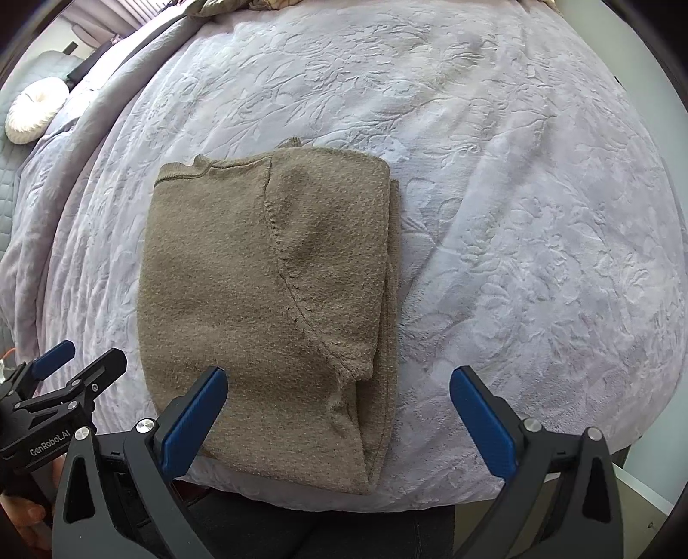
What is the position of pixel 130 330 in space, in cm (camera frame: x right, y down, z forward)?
(-26.9, 4.8, 26.3)

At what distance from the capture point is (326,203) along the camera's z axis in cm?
19.8

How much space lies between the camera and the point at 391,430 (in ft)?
0.556

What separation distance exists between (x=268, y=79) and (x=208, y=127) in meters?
0.101

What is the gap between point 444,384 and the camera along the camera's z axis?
0.612 ft

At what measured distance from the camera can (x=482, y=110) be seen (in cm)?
20.8

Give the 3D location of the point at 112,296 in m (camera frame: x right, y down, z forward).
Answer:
(-0.320, 0.005, 0.274)

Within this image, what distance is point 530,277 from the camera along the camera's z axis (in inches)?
7.22

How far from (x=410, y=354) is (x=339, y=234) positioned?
0.348 feet

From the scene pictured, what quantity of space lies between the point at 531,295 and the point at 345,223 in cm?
16.8

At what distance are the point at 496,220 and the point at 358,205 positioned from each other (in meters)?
0.124

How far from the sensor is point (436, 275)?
0.662 feet

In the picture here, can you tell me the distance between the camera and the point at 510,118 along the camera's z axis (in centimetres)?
20.0

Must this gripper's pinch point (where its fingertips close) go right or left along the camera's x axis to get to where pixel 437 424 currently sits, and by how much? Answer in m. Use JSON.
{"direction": "right", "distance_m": 0.078}

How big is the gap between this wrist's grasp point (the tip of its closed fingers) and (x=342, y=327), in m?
0.057

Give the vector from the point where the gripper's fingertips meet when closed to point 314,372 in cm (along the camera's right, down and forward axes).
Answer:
(-1.8, 2.0, 5.4)

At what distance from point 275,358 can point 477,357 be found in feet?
0.513

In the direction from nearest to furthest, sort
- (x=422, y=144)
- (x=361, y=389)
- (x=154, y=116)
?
(x=361, y=389), (x=422, y=144), (x=154, y=116)

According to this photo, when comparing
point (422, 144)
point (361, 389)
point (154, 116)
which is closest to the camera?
point (361, 389)

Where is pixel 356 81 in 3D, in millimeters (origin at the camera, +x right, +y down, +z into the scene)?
(22, -247, 236)

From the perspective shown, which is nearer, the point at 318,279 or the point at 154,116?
the point at 318,279

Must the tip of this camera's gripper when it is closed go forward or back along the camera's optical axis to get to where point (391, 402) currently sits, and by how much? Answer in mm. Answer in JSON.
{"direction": "forward", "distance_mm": 44}

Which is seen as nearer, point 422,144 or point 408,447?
point 408,447

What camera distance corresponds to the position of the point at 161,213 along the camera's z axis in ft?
0.721

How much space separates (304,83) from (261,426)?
36.5 cm

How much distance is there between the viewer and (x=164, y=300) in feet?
0.659

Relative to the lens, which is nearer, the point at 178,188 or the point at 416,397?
the point at 416,397
